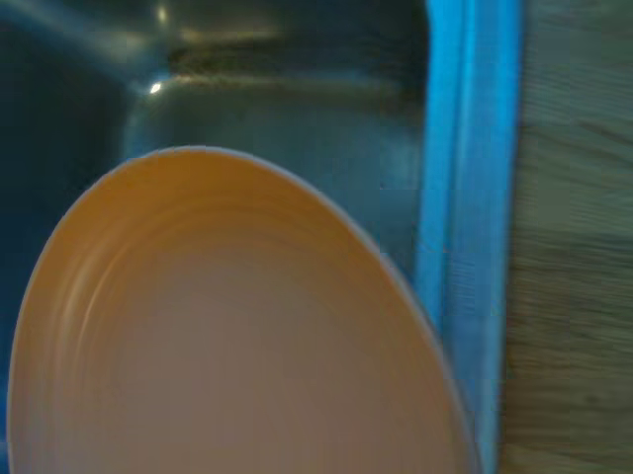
Operator: How far away from the viewer does pixel (1,128) sit in millimetres?
Robot: 487
